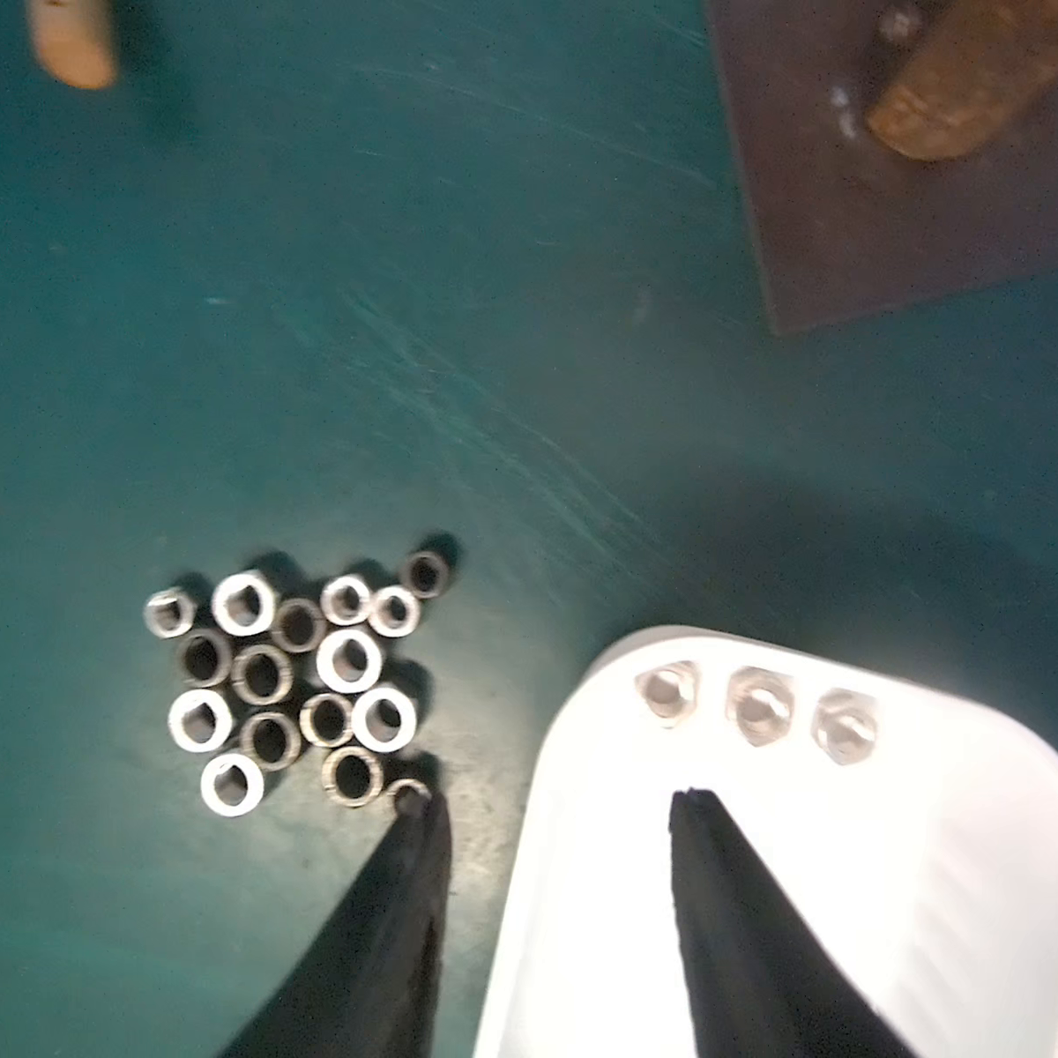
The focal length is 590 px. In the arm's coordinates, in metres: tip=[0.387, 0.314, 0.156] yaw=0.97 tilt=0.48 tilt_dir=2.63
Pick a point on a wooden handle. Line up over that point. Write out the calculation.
Wooden handle: pixel (80, 34)
Spot straight below the gripper: (558, 705)
Offset right in the image ≈ -0.174 m
Offset up in the image ≈ 0.210 m
Image right, in the arm's axes = (cos(yaw), sin(yaw)) = (cos(0.97), sin(0.97)) = (0.565, 0.825)
Image up, in the arm's axes = (-sin(yaw), cos(yaw)) = (-0.825, 0.565)
Move = offset right × image right + offset up × image up = -0.174 × (0.565, 0.825) + 0.210 × (-0.825, 0.565) = (-0.272, -0.025) m
Goal = tip + move = (0.387, 0.314) + (-0.272, -0.025) = (0.115, 0.289) m
Length of the move = √((-0.272)² + (-0.025)²) = 0.273 m
Lined up before the move (within 0.02 m)? 0.273 ≥ 0.02, so no
